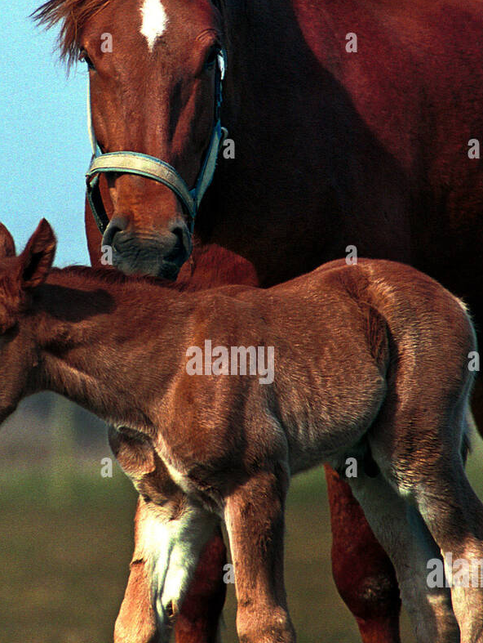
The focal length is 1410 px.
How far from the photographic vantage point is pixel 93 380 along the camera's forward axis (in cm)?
450

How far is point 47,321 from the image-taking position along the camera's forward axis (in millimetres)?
4459

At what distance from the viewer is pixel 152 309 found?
4624 mm

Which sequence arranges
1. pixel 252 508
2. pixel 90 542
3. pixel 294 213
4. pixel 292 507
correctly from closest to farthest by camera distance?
pixel 252 508
pixel 294 213
pixel 90 542
pixel 292 507

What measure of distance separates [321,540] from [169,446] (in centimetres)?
1692

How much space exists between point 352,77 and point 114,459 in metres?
2.07

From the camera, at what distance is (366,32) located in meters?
6.18

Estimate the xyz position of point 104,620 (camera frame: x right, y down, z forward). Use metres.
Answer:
(-1.41, 3.08, 14.43)

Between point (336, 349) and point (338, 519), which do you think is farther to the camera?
point (338, 519)

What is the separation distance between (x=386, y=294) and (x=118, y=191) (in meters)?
0.99

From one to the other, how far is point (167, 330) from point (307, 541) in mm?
16855

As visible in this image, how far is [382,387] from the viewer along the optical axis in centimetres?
476

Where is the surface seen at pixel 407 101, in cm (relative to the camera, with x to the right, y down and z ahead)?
(71, -93, 608)

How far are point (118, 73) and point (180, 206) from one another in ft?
1.88

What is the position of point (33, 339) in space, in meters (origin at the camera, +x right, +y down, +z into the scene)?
(-0.65, 0.06, 4.43)

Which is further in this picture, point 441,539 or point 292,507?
point 292,507

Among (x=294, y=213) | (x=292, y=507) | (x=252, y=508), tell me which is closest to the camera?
(x=252, y=508)

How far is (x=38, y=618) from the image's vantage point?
46.7 feet

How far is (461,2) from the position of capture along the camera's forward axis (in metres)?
6.82

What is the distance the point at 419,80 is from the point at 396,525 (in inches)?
83.0

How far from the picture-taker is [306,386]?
4.63 metres

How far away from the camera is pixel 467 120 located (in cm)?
629

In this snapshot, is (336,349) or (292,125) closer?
(336,349)
